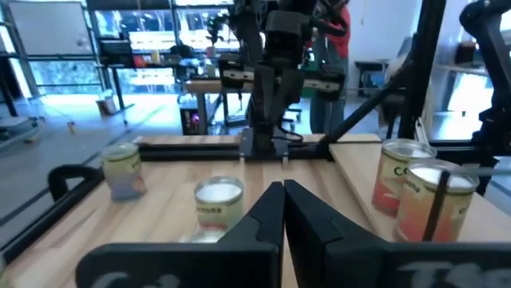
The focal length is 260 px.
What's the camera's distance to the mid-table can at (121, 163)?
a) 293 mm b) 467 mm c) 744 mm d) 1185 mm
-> b)
